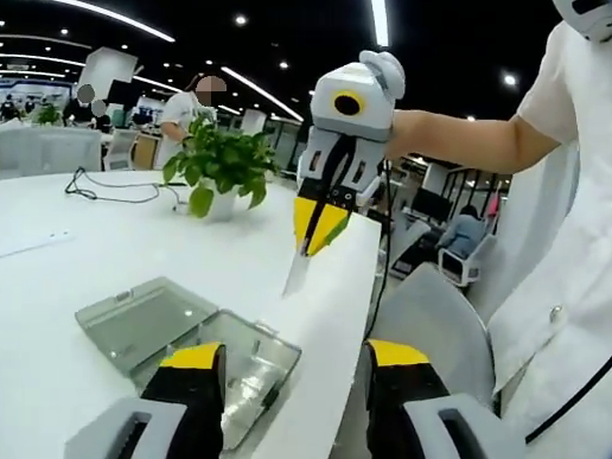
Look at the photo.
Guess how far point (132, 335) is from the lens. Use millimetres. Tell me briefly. The depth of point (132, 335) is 212 millimetres.
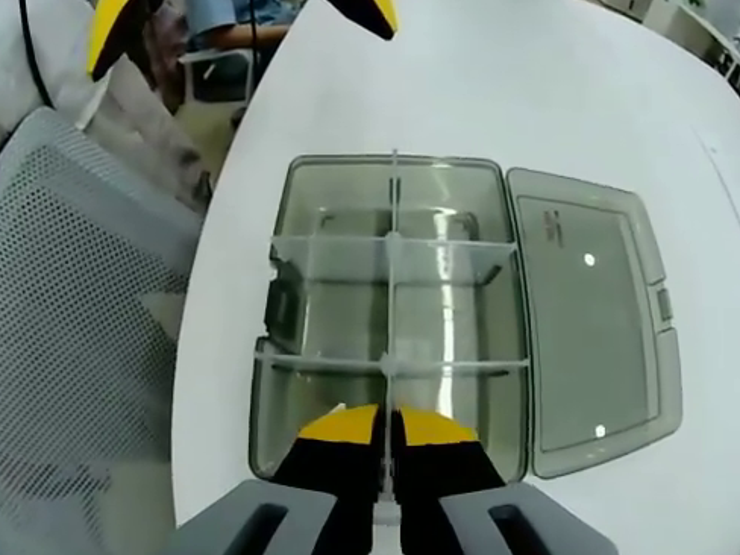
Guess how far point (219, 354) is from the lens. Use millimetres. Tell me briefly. The depth of point (219, 354) is 177 millimetres.
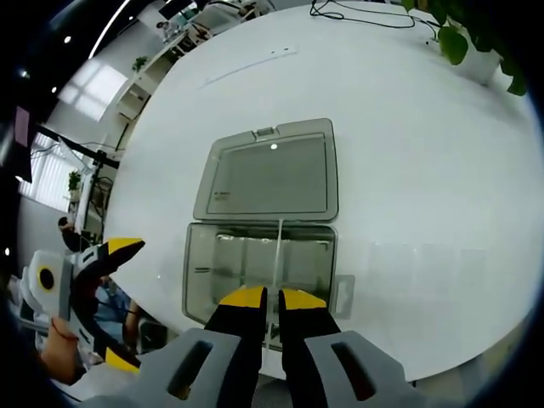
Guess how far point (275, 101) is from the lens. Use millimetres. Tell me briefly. The depth of point (275, 101) is 255 millimetres.
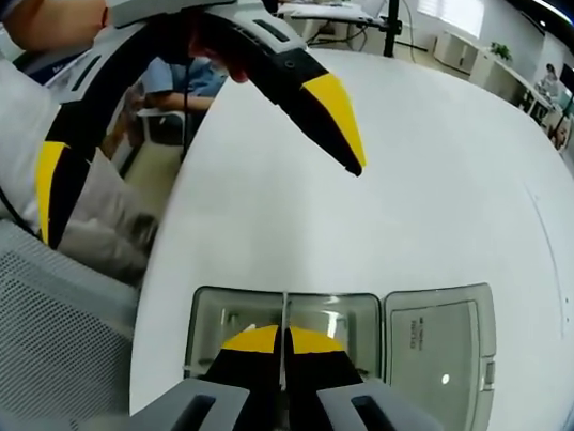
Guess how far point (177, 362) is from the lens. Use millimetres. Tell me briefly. The depth of point (177, 362) is 140 millimetres.
